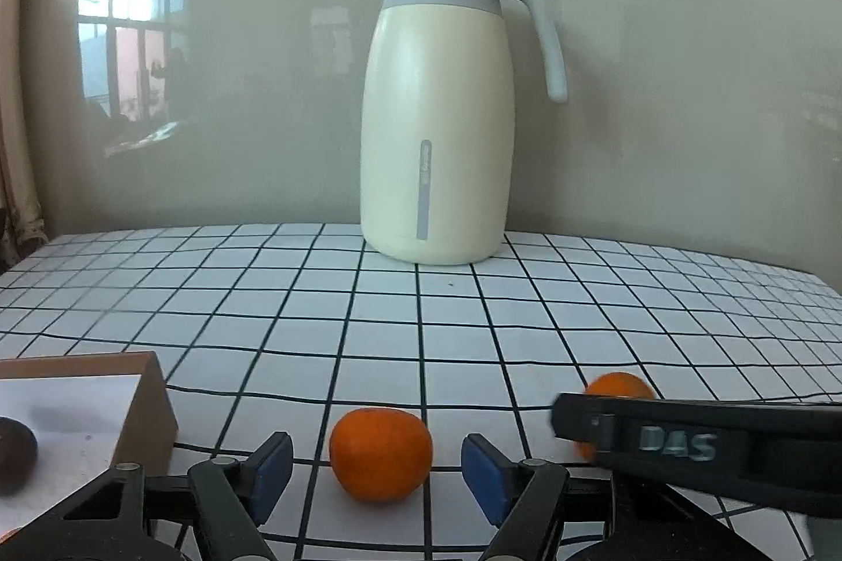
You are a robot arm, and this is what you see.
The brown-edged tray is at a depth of 0.151 metres.
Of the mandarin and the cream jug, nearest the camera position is the mandarin.
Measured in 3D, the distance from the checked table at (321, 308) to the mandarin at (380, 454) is 0.171 metres.
